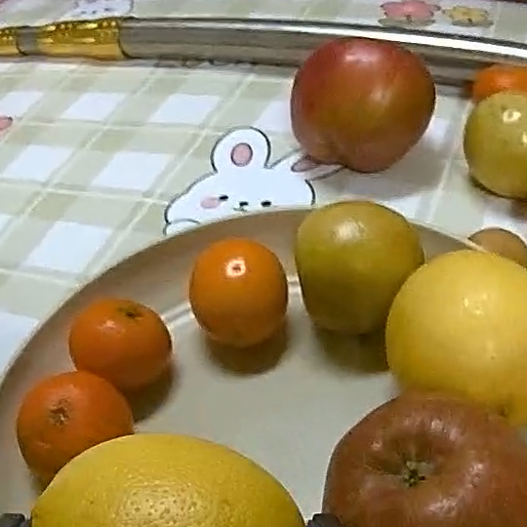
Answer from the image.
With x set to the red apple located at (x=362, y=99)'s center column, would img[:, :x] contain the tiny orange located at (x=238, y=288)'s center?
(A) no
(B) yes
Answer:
B
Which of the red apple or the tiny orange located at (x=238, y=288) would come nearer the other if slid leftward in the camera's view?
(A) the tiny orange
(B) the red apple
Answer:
B
